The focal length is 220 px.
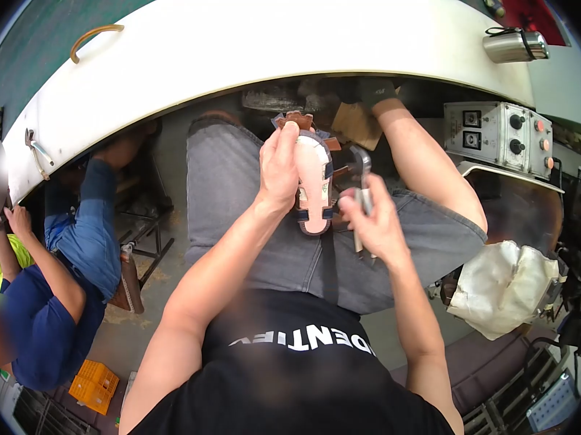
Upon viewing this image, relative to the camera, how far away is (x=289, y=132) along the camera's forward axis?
27.4cm

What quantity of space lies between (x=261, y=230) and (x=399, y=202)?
274 millimetres

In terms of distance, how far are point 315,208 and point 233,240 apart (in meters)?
0.13

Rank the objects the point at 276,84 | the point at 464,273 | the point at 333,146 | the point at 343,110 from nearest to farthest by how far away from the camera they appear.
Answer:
the point at 333,146 < the point at 464,273 < the point at 343,110 < the point at 276,84

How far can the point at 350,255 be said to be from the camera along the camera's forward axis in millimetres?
394

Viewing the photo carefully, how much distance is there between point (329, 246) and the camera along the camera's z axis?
40.0 cm

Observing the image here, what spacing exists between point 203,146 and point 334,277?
33.1 centimetres

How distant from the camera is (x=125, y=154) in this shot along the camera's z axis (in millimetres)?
657

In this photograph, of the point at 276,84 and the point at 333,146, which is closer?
the point at 333,146

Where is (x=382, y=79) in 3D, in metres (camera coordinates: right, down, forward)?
(0.212, -0.320, 0.412)

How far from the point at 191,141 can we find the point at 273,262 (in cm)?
27.6

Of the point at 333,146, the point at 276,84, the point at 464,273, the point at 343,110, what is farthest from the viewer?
the point at 276,84

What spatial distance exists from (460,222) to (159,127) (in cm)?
120.8

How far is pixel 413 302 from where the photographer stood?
0.29 meters

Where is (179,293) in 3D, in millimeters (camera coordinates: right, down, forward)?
(-163, 110, 286)

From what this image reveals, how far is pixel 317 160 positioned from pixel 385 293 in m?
0.29

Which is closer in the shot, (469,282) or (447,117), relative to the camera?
(469,282)

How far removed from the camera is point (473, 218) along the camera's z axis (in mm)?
298

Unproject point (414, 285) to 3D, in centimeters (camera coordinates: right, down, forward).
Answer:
(19.3, 10.4, 29.7)

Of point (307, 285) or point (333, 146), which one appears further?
point (307, 285)

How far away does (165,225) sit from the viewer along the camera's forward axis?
3.569ft

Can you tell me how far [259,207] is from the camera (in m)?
0.29

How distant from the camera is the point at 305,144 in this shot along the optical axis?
29.1 centimetres
